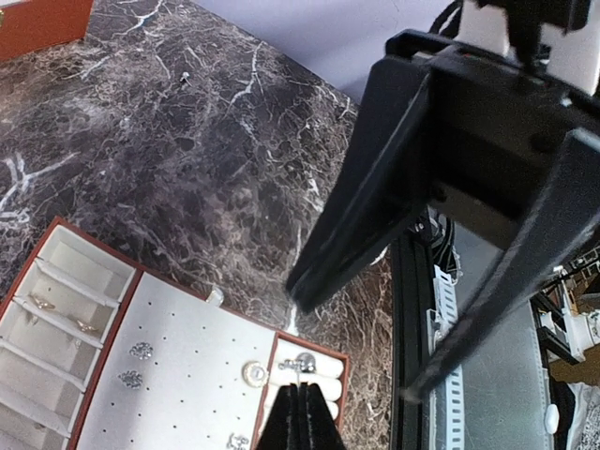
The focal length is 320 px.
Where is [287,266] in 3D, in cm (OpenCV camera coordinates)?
(-0.4, 3.2, 25.6)

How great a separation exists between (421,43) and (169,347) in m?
0.183

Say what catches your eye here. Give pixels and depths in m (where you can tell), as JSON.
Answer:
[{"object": "rolls", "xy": [328, 387]}, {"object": "silvery stud", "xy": [304, 361], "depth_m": 0.189}]

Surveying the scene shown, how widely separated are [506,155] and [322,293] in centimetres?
7.3

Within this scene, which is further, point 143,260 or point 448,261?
point 448,261

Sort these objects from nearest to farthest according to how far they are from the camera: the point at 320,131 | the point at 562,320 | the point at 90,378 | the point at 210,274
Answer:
the point at 90,378
the point at 210,274
the point at 320,131
the point at 562,320

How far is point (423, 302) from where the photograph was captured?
1.106 feet

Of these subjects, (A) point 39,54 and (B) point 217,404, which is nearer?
(B) point 217,404

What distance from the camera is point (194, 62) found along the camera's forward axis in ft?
1.053

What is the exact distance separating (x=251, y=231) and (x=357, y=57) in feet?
1.370

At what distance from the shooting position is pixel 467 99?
0.274 feet

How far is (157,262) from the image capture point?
19.6 centimetres

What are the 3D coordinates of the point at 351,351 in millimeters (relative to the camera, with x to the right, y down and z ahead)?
(48, 103, 249)

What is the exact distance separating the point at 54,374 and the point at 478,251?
0.596 metres

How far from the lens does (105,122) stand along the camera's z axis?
0.221 m

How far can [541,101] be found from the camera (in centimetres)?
6.8

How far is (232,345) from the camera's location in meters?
0.173

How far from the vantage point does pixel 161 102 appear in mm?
265
